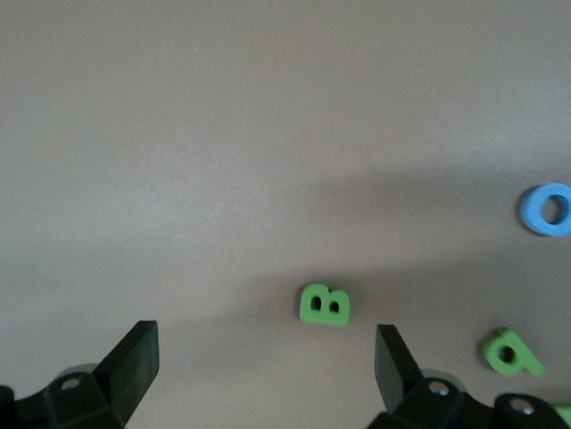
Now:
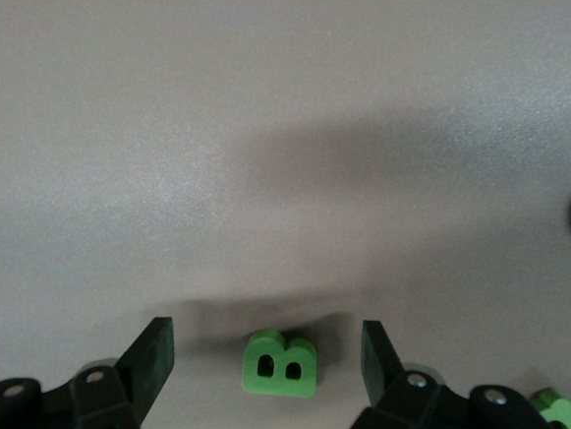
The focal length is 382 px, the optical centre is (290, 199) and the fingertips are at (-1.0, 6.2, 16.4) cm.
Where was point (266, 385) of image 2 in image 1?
[316, 317]
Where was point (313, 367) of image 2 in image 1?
[346, 306]
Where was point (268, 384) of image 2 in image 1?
[318, 316]
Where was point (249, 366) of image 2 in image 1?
[304, 303]
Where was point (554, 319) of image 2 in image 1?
[508, 280]
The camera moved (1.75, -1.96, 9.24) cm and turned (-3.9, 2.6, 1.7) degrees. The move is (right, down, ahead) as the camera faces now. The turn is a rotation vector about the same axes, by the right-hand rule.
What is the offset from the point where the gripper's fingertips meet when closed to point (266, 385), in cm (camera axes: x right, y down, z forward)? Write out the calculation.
In image 1: (316, 317)
Lens distortion: small
With the camera's turn undone = (316, 317) rotated by (3.9, -2.6, -1.7) degrees = (301, 288)
Parallax in y = 288 - 385 = -97 px
Pixels from centre = 288 - 199 = 89 px
Depth = (focal length * move down - pixels from centre * move ahead) / parallax = (382 * (-1.96) - 89 * 9.24) / (-97) = (-748.72 - 822.36) / (-97) = -1571.08 / (-97) = 16.2 cm
Right of the camera = (x - centre x) * depth / focal length = (266 - 290) * 16.2 / 382 = -1.0 cm
Down from the camera = (y - centre y) * depth / focal length = (385 - 199) * 16.2 / 382 = 7.9 cm
From the fingertips = (right, down, depth) - fingertips = (-1.0, 7.9, 16.2) - (-1.0, 6.2, 16.4) = (0.0, 1.7, -0.2) cm
Would the fingertips close on that exact spot? maybe
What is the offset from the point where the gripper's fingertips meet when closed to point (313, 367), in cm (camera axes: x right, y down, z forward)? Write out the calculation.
In image 1: (346, 306)
Lens distortion: small
With the camera's turn undone = (346, 306) rotated by (3.9, -2.6, -1.7) degrees = (330, 277)
Parallax in y = 277 - 367 = -90 px
Pixels from centre = 277 - 199 = 78 px
Depth = (focal length * move down - pixels from centre * move ahead) / parallax = (382 * (-1.96) - 78 * 9.24) / (-90) = (-748.72 - 720.72) / (-90) = -1469.44 / (-90) = 16.3 cm
Right of the camera = (x - centre x) * depth / focal length = (313 - 290) * 16.3 / 382 = 1.0 cm
Down from the camera = (y - centre y) * depth / focal length = (367 - 199) * 16.3 / 382 = 7.2 cm
From the fingertips = (right, down, depth) - fingertips = (1.0, 7.2, 16.3) - (-1.0, 6.2, 16.4) = (2.0, 1.0, -0.1) cm
Would the fingertips close on that exact spot? maybe
